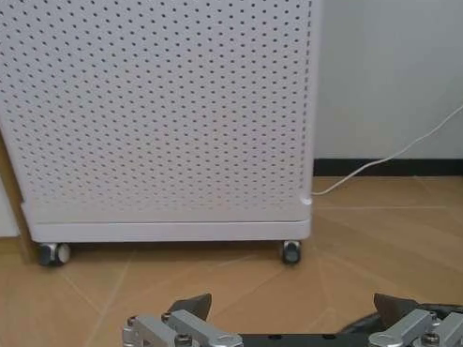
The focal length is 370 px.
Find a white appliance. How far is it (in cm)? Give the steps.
Location: (156, 108)
Edges: (0, 125), (313, 125)
Span in pixels = 313 - 0 = 313 px
Real span ≈ 51.5 cm
Distance from the camera = focal length × real span / span in pixels = 370 × 51.5 / 313 = 60.9 cm
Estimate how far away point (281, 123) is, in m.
0.624
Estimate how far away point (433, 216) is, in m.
0.961
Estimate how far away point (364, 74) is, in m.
1.054
